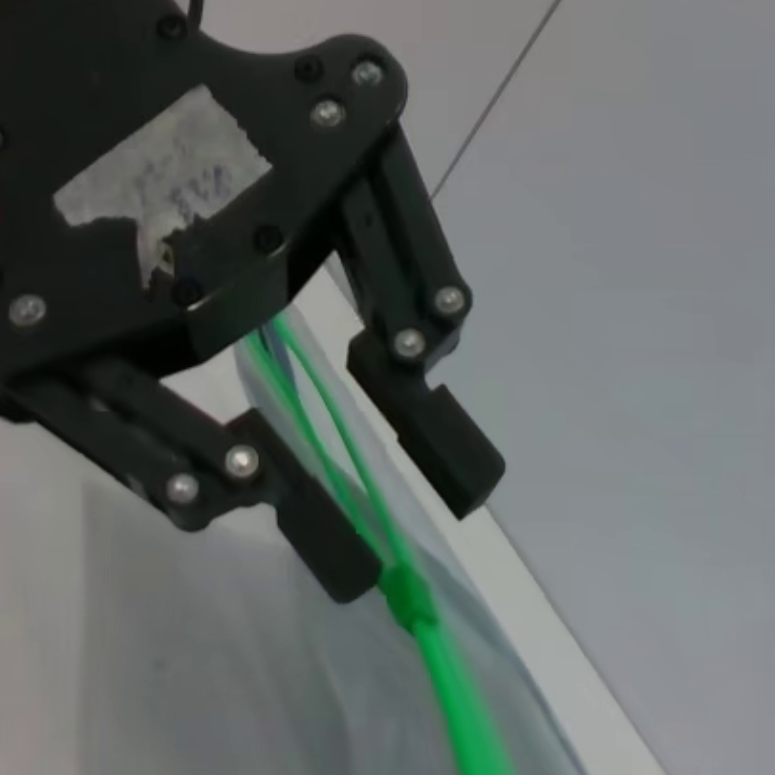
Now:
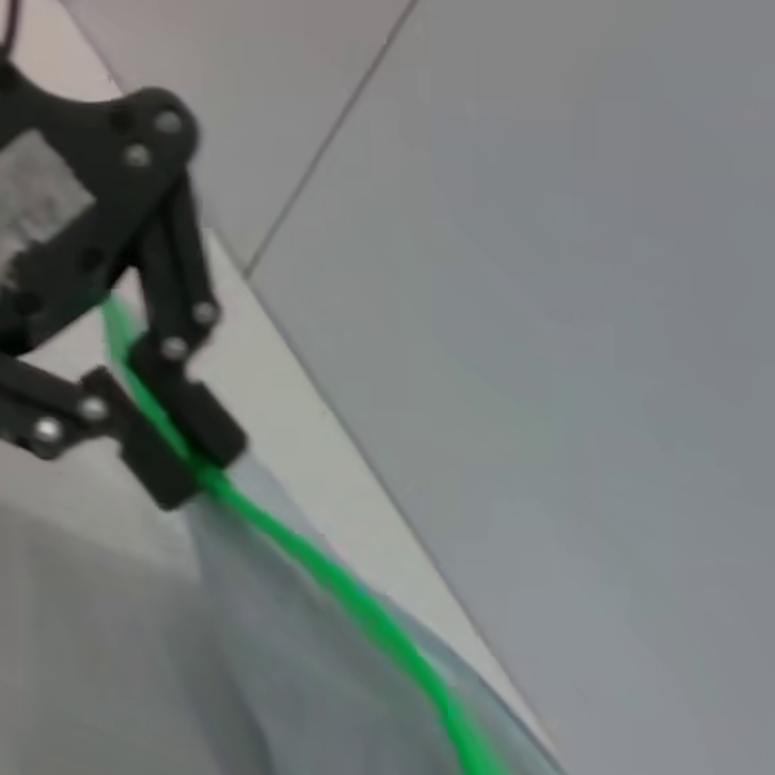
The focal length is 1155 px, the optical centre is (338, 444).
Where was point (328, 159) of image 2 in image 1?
[445, 184]
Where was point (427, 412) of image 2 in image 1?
[547, 443]
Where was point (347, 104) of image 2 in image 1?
[466, 127]
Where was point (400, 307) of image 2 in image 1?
[520, 334]
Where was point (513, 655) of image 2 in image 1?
[640, 702]
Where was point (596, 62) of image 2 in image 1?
[735, 76]
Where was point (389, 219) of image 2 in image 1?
[509, 243]
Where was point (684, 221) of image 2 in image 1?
out of view
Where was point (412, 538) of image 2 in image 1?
[530, 575]
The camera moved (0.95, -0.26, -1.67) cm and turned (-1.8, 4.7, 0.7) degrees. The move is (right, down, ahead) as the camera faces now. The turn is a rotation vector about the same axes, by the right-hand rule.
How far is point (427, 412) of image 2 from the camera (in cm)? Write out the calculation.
In image 1: (547, 443)
Lens distortion: small
With the camera's turn undone = (547, 443) rotated by (1.8, -4.7, -0.7) degrees = (450, 405)
Shift in x = 450 - 427 = 23 px
Pixels from centre = 450 - 338 = 112 px
Depth = (focal length × move right - pixels from centre × move ahead) / shift = (1155 × 0.95 - 112 × (-1.67)) / 23 = (1097.25 - (-187.04)) / 23 = 1284.29 / 23 = 55.8 cm
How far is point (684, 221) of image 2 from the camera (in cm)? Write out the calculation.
In image 1: out of view, so can't triangulate
Depth ≈ 45.2 cm
